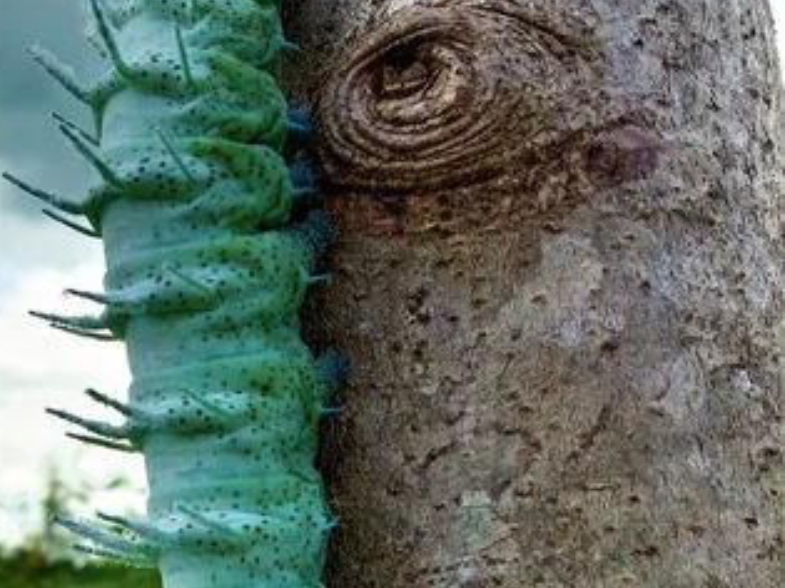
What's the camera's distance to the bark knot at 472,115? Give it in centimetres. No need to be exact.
The bark knot at 472,115 sits about 20 cm away.
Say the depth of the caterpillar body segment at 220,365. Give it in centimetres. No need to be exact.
Roughly 22 cm from the viewpoint.
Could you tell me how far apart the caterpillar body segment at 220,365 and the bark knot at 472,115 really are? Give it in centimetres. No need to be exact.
4 cm or so.
